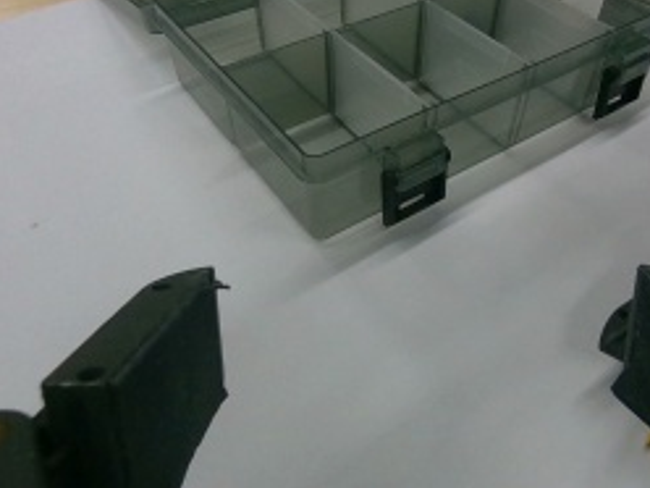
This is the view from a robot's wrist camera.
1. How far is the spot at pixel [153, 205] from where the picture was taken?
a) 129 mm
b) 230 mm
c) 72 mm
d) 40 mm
b)
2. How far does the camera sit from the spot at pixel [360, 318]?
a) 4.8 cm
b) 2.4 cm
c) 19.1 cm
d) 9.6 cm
c)
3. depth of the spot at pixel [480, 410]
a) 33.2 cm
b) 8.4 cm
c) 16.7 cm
c)
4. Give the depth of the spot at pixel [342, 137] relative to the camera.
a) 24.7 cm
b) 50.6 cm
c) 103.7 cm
a)
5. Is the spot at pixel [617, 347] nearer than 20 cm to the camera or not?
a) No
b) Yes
b)
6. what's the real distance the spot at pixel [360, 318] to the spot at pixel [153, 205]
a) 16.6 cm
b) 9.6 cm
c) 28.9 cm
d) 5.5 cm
b)
